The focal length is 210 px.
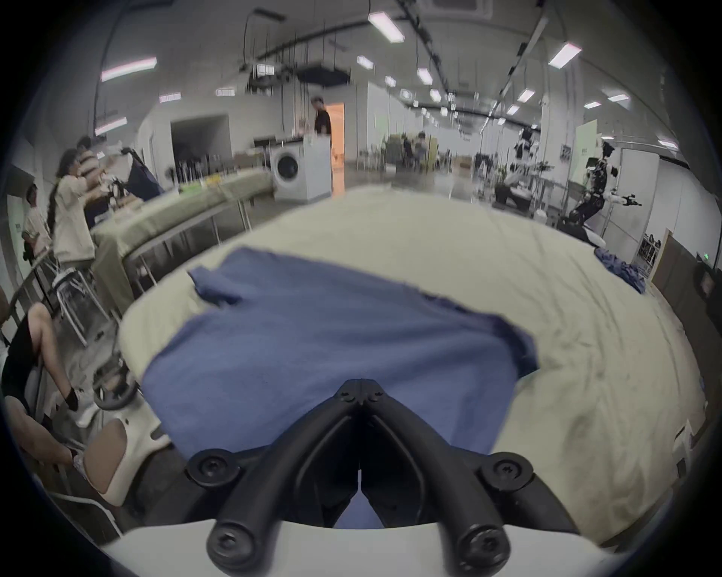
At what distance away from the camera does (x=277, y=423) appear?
5.43 inches

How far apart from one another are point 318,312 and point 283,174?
2.667m

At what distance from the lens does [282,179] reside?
232.7 centimetres

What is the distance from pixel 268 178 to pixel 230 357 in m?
1.462

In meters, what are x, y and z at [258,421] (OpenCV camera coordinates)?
(-0.082, 0.106, 0.137)

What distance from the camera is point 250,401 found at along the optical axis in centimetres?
14.9

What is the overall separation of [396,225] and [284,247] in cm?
28.2

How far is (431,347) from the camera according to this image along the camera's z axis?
193 mm

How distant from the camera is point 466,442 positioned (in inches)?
5.04

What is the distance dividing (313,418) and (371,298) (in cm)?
19.4

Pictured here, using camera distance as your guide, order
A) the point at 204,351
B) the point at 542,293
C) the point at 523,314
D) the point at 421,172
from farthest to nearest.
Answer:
the point at 421,172 > the point at 542,293 > the point at 523,314 > the point at 204,351

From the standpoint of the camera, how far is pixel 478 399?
0.503 feet

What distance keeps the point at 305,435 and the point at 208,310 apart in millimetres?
250

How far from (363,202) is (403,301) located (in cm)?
57.3

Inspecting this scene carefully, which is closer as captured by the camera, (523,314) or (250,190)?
(523,314)

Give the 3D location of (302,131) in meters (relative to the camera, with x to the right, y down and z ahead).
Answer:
(-1.996, -5.364, 5.753)

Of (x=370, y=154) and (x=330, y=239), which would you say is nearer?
(x=330, y=239)

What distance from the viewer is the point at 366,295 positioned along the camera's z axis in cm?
26.4

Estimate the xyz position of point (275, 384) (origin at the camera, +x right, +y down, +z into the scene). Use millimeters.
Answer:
(-75, 83, 166)

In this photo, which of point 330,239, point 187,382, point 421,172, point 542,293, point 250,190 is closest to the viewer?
point 187,382

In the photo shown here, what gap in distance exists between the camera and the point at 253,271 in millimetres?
311

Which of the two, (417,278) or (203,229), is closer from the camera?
(417,278)

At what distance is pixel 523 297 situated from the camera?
0.293 metres
